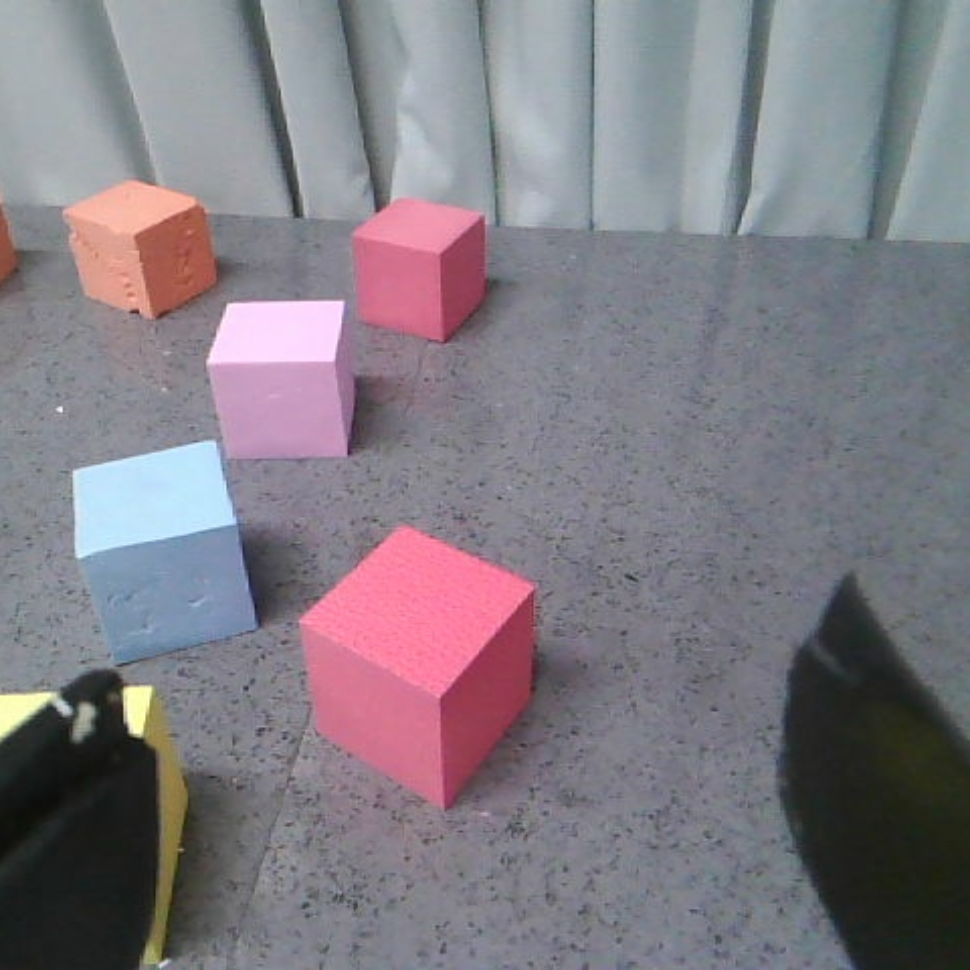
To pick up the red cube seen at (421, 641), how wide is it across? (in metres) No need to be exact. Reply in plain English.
Approximately 0.09 m.
